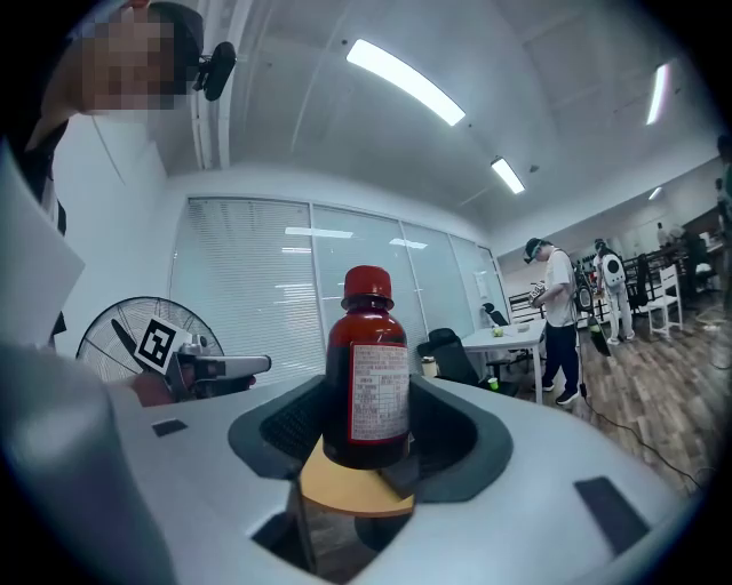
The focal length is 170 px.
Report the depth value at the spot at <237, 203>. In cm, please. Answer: The spot at <237, 203> sits about 112.7 cm away.
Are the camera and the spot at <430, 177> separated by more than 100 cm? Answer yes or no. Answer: yes
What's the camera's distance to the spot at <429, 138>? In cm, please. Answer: About 197.3 cm.
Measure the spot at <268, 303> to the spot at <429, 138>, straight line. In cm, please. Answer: 295.4 cm or so.
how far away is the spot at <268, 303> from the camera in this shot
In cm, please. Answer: Estimated at 109.9 cm.
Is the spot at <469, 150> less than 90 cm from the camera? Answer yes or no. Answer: no
